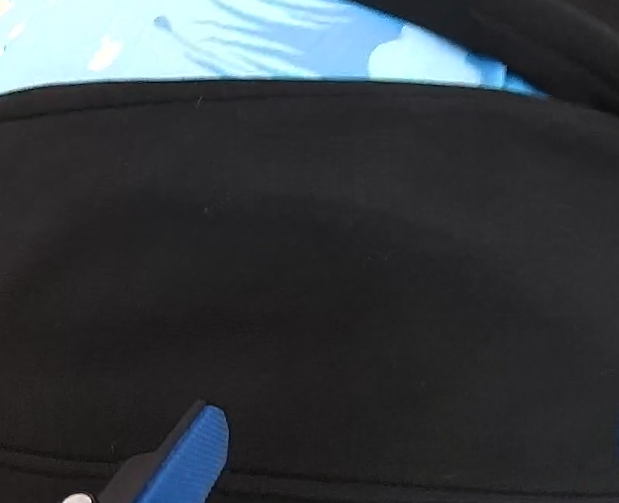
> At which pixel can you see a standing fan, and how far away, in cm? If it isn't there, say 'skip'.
skip
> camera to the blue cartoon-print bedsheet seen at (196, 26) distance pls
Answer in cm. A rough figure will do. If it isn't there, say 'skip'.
24
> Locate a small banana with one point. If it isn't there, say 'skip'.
skip
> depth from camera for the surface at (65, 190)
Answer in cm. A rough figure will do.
18
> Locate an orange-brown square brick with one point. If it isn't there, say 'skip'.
skip
